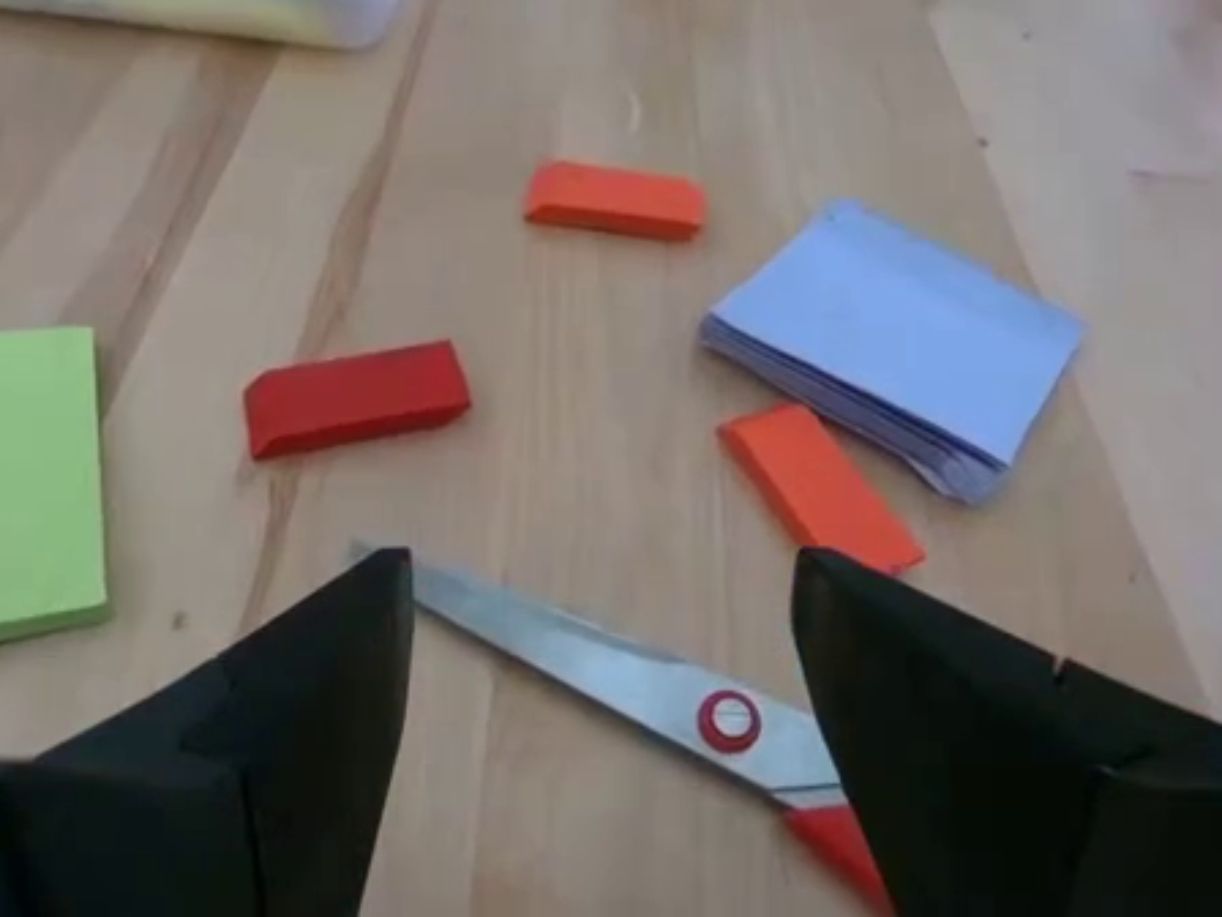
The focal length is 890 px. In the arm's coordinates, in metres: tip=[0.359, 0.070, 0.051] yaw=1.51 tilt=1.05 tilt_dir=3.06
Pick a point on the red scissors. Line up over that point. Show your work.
Red scissors: pixel (579, 656)
Going straight down, the gripper lands at: (559, 759)
Error right in the image ≈ 0.004 m
Error up in the image ≈ 0.018 m
Image right, in the arm's axes = (cos(yaw), sin(yaw)) = (cos(1.51), sin(1.51)) = (0.061, 0.998)
Image up, in the arm's axes = (-sin(yaw), cos(yaw)) = (-0.998, 0.061)
Move = error right × image right + error up × image up = 0.004 × (0.061, 0.998) + 0.018 × (-0.998, 0.061) = (-0.018, 0.005) m
Goal = tip + move = (0.359, 0.070) + (-0.018, 0.005) = (0.341, 0.075) m
Distance to move = √((-0.018)² + 0.005²) = 0.019 m
Lined up to begin with (within 0.02 m)? 0.019 < 0.02, so yes
